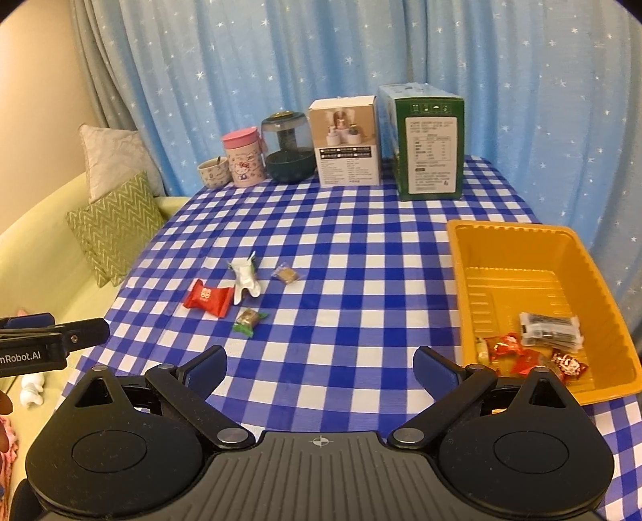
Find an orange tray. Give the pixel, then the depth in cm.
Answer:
(522, 248), 35.7 cm

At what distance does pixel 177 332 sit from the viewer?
0.393 metres

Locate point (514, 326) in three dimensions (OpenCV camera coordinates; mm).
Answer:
(240, 60, 310)

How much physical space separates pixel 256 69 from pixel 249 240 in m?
0.660

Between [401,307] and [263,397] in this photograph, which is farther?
[401,307]

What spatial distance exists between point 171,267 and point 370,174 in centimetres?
44.2

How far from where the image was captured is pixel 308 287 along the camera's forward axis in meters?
0.421

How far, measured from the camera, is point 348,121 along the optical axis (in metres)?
0.540

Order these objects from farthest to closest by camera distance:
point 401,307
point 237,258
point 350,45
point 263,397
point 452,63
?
point 350,45, point 452,63, point 237,258, point 401,307, point 263,397

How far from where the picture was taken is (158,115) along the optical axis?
1051 millimetres

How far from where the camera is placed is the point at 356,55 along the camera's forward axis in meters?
0.692

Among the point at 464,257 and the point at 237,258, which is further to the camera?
the point at 237,258

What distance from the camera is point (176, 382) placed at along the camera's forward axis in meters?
0.076

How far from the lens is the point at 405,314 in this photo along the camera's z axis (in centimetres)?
35.8

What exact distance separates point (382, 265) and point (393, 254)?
0.030 m

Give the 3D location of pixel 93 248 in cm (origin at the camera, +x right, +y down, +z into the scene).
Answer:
(-96.4, -12.5, 100.9)

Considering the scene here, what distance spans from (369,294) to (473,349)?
0.177m

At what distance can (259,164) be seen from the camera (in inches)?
28.07
